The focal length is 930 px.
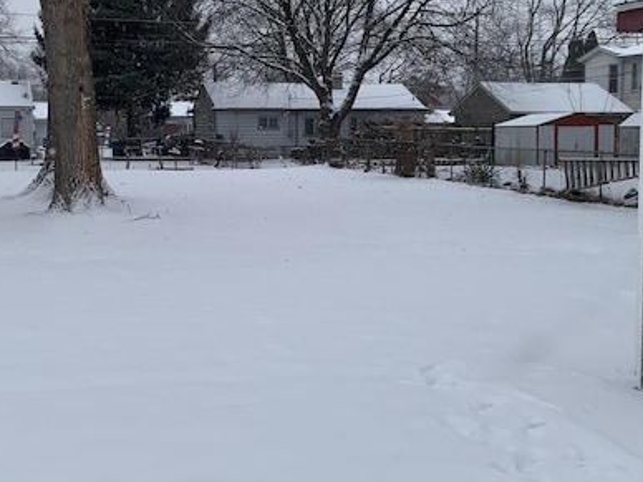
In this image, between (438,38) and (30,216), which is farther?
(438,38)

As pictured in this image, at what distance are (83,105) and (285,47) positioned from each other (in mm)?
25376

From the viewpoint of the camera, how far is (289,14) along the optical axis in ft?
122

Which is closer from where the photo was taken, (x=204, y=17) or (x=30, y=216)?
(x=30, y=216)

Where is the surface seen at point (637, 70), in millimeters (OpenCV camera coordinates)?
(13886, -7518, 40894)

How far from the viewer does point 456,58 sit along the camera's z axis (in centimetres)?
3632

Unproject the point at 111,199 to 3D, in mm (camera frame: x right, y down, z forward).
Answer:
(-3272, -649, 14395)

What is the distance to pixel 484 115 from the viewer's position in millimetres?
41310

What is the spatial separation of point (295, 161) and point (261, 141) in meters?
10.2

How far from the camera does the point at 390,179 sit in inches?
929

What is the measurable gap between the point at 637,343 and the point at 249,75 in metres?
34.8

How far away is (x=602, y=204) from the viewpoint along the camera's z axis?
18.0 metres

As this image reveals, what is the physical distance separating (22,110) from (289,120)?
1323 centimetres

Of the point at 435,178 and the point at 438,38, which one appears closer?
the point at 435,178

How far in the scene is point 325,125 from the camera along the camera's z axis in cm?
3855

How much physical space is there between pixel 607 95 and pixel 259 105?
16956 millimetres

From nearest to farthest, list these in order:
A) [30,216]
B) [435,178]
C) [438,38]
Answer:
[30,216] → [435,178] → [438,38]

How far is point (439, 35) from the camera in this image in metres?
36.4

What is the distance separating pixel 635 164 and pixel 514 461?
19.3 metres

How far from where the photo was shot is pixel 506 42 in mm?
54830

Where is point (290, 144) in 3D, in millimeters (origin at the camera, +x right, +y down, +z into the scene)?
(-1579, -4947, 47519)

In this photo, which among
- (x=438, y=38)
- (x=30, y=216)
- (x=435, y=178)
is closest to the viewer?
(x=30, y=216)

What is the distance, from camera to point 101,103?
42.2 metres
